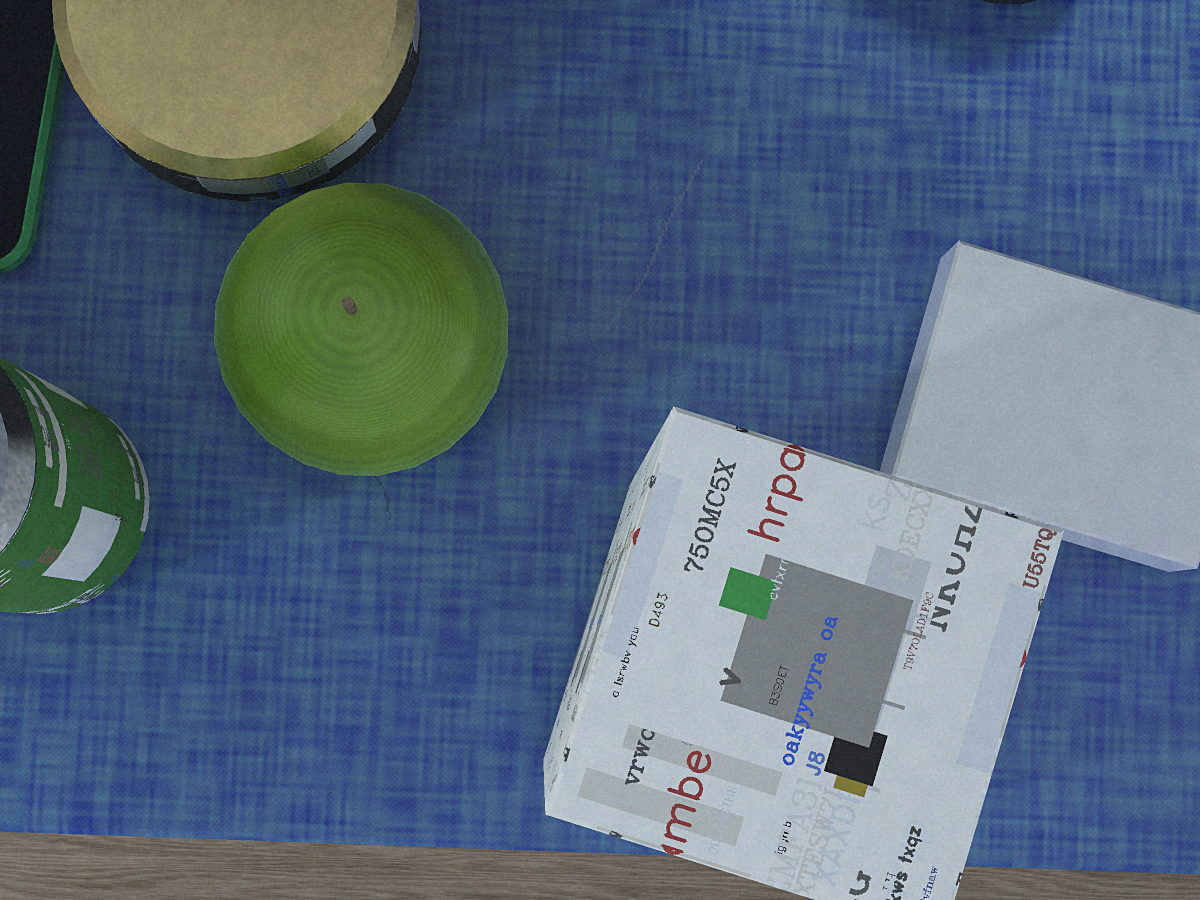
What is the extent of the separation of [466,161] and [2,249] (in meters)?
0.114

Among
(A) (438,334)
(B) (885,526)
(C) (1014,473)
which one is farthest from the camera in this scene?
(C) (1014,473)

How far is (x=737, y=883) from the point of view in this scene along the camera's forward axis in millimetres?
1456

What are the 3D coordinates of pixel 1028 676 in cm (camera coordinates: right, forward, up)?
(10.5, 55.9, -5.5)

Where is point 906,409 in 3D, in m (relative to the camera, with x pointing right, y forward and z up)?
(0.073, 0.545, 0.010)

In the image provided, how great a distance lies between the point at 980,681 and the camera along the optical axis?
37.6 cm

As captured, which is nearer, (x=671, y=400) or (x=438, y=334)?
(x=438, y=334)

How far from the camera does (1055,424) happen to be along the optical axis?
1.765ft

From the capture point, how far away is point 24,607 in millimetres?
508

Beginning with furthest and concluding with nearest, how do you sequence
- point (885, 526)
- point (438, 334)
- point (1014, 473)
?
point (1014, 473), point (438, 334), point (885, 526)

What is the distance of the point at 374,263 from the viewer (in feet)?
1.647

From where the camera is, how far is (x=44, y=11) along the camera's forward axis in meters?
0.558

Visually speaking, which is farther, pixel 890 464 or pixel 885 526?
pixel 890 464

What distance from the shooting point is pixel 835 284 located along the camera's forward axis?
0.566 m

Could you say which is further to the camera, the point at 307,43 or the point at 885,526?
the point at 307,43

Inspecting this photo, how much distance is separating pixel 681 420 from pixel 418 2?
8.38 inches

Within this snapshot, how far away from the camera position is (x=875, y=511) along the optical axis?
0.377 metres

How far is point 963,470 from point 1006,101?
9.9 centimetres

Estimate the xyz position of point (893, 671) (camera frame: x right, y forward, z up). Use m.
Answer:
(0.048, 0.375, -0.036)

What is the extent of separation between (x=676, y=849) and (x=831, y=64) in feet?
0.853

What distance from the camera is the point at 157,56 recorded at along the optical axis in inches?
20.91

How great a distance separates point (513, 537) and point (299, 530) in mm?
52

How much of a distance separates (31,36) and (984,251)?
0.236 m
